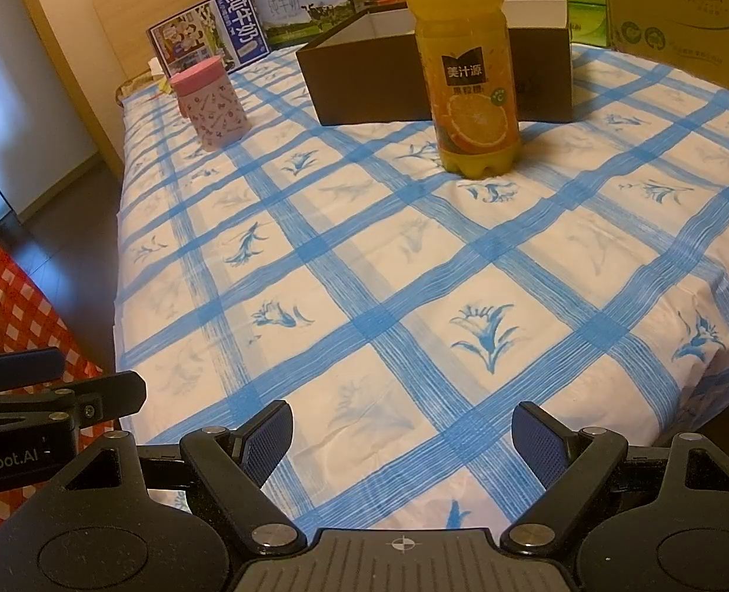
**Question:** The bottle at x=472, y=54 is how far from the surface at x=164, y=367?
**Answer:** around 37.5 cm

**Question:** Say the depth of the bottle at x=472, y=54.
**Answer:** around 32.7 cm

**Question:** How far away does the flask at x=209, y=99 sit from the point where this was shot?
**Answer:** around 59.5 cm

